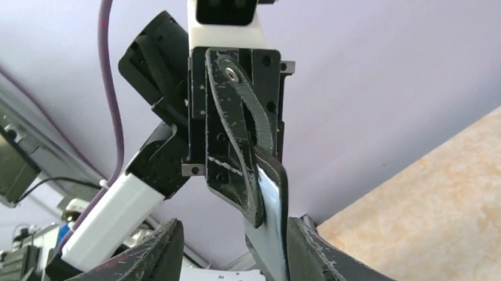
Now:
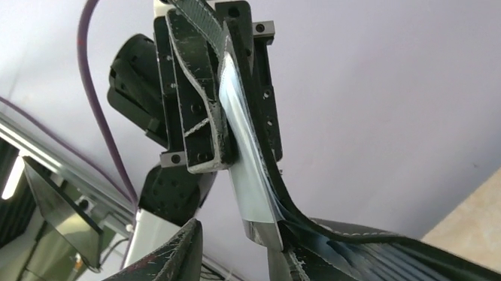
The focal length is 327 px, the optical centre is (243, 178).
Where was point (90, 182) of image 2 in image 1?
[21, 112]
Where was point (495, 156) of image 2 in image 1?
[399, 160]
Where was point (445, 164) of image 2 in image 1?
[363, 159]
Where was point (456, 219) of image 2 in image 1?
[362, 205]
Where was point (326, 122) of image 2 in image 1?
hidden
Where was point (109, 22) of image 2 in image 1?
out of view
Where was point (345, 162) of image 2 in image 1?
[285, 142]
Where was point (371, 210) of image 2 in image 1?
[297, 186]
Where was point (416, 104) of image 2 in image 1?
[354, 105]
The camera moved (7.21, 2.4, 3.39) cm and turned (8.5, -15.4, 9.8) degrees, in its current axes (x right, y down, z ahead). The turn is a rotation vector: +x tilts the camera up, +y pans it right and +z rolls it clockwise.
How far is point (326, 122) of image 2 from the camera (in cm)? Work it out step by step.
Same point in image 1: hidden, so can't triangulate
Depth ≈ 61.2 cm
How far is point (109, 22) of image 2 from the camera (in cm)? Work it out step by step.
Same point in image 1: out of view, so can't triangulate
Depth ≈ 59.8 cm
